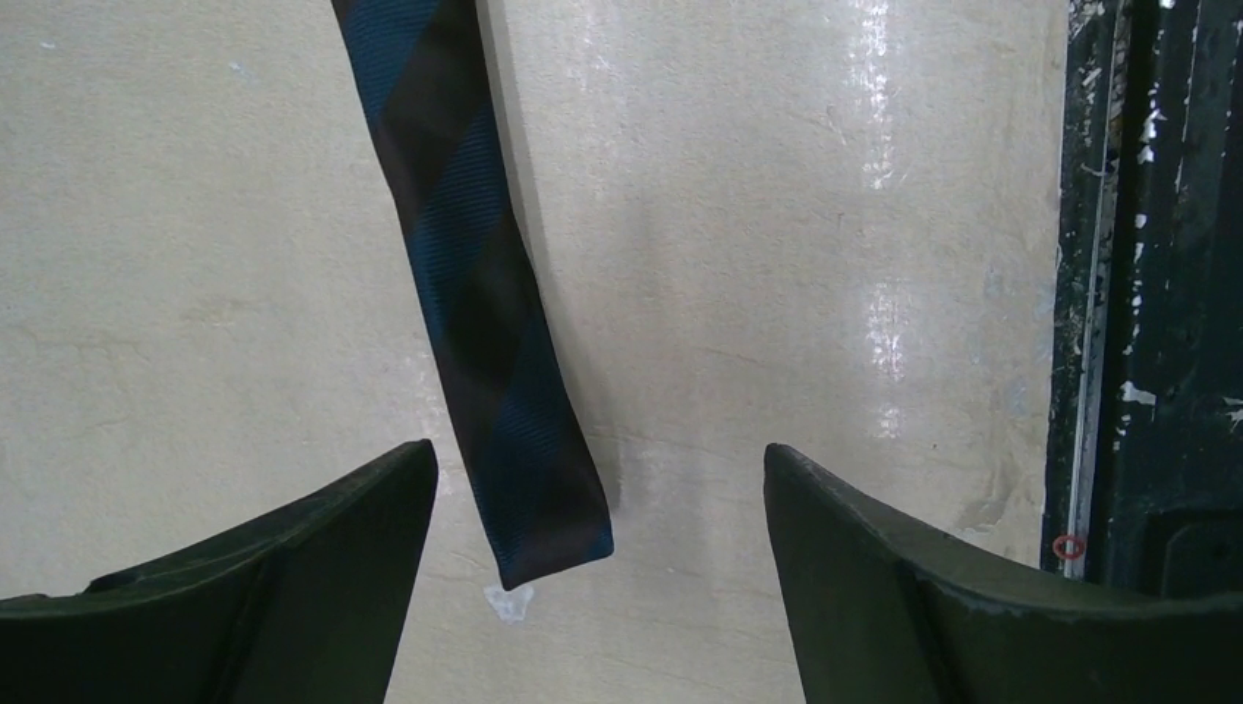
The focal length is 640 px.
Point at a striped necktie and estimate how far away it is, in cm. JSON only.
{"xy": [412, 37], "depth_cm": 18.0}
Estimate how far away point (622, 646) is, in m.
0.22
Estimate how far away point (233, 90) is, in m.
0.19
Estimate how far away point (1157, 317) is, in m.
0.18
